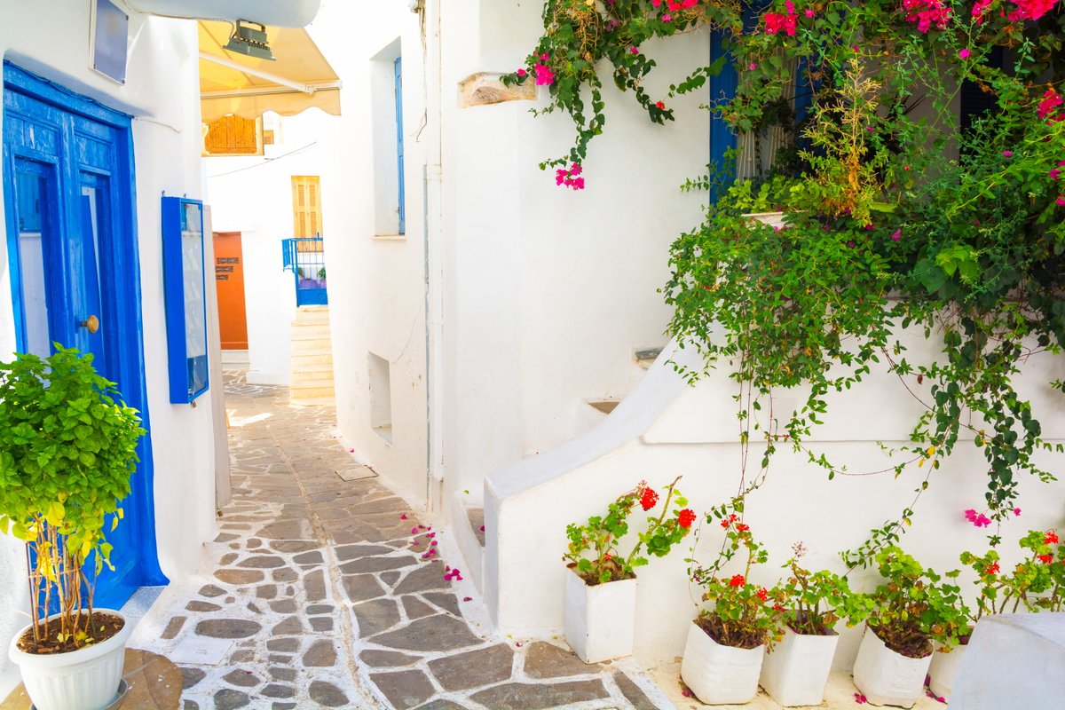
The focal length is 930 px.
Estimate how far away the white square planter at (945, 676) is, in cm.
449.6
